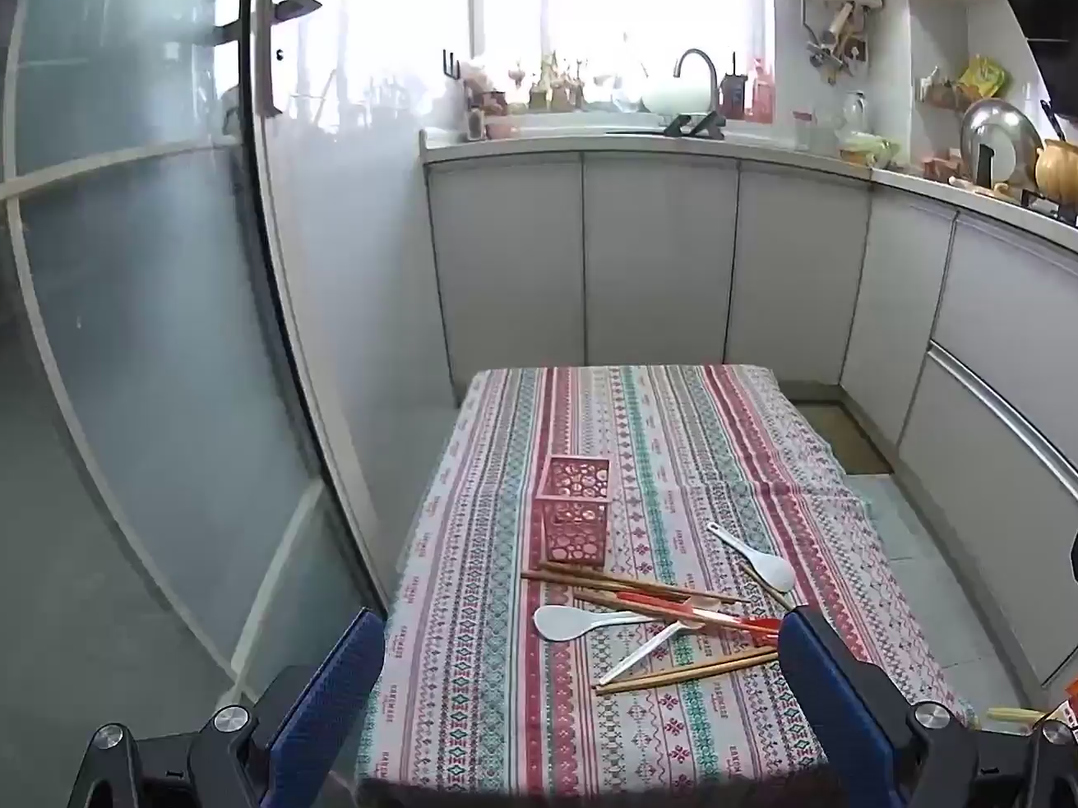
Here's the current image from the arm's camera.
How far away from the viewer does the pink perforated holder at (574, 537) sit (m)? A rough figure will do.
0.55 m
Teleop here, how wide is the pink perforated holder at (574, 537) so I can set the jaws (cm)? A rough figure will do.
8 cm
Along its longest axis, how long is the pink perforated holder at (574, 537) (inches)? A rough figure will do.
5 in
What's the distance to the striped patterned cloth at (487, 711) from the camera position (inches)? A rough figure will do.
17 in
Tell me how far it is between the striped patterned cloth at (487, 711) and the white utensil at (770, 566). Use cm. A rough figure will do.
35 cm
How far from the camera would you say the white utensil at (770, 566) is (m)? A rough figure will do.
0.56 m
